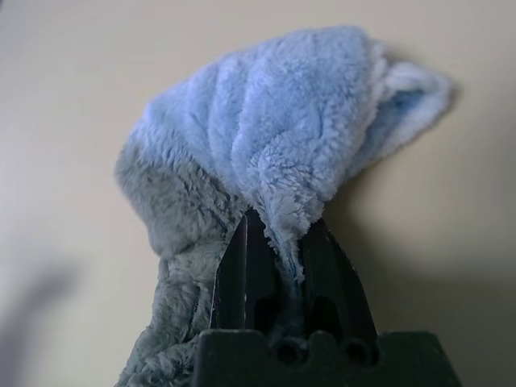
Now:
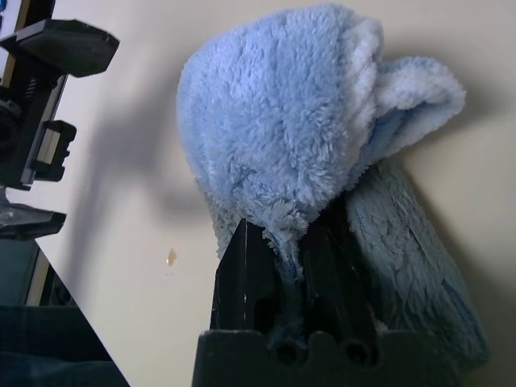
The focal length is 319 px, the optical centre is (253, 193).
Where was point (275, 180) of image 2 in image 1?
moved
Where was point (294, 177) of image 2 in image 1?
moved
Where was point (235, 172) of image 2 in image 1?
moved
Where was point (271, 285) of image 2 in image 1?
on the gripper
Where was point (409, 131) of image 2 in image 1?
moved
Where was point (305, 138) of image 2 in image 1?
moved
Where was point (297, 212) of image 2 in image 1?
moved
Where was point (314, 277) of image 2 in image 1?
on the gripper
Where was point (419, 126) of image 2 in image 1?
moved
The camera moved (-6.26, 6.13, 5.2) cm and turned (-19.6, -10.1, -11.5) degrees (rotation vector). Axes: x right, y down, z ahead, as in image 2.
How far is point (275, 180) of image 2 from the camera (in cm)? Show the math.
Same point in image 1: it moved, so can't triangulate
Estimated depth ≈ 9.4 cm
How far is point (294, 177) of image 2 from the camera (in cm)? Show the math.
Same point in image 1: it moved, so can't triangulate
Estimated depth ≈ 9.2 cm
